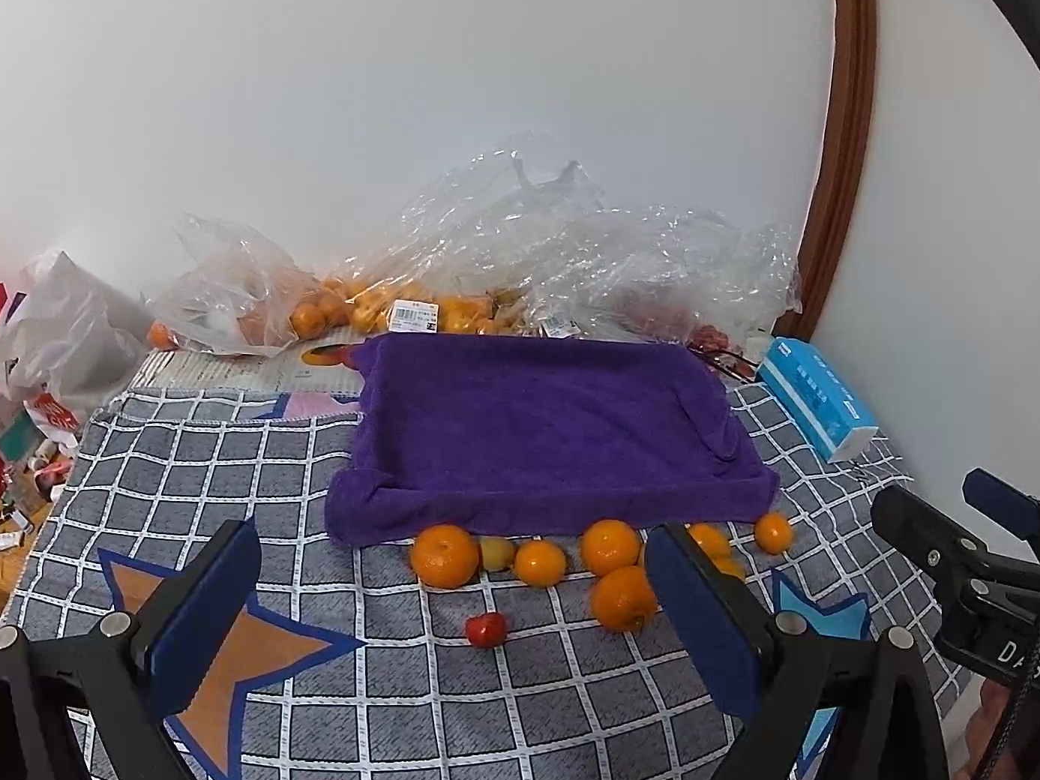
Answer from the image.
The purple towel seen at (497,435) reaches the biggest orange seen at (443,557) after moving, by the camera's directions, 4.3 centimeters left, 6.3 centimeters down and 12.4 centimeters back.
In the camera's frame, moving the small red fruit seen at (489,628) to where the purple towel seen at (497,435) is takes 1.7 centimeters right, 9.7 centimeters up and 15.3 centimeters forward.
